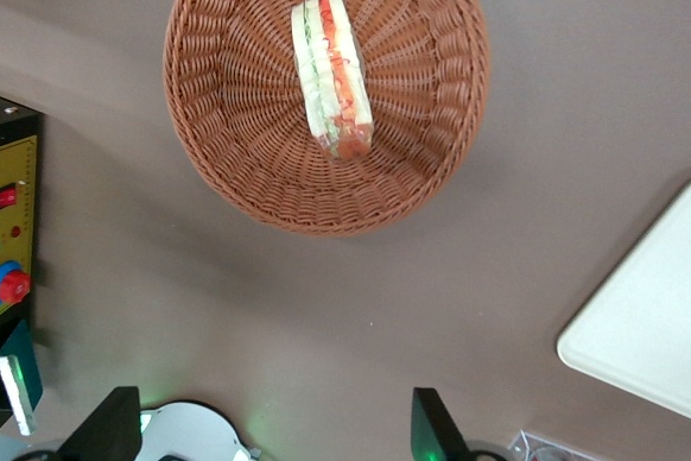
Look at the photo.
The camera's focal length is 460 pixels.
Prompt: Give the end-effector-frame move to the round reddish-brown wicker basket at (229, 133), all three parts. Give it in inches. Reply in plain English.
Response: To get to the round reddish-brown wicker basket at (229, 133): 3.0 inches to the left, 4.6 inches up and 13.8 inches forward.

Prompt: Give the end-effector-frame move to the sandwich at (334, 74), all three parts. Give it in inches. Reply in plain English.
Response: To get to the sandwich at (334, 74): 1.1 inches to the right, 6.0 inches up and 9.0 inches forward.

